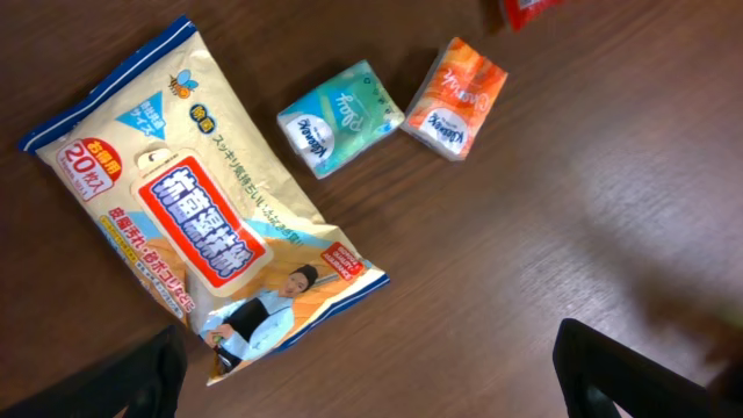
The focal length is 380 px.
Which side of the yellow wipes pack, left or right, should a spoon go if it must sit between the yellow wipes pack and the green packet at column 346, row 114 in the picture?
Right.
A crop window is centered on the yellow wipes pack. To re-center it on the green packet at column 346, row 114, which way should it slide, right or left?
Right.
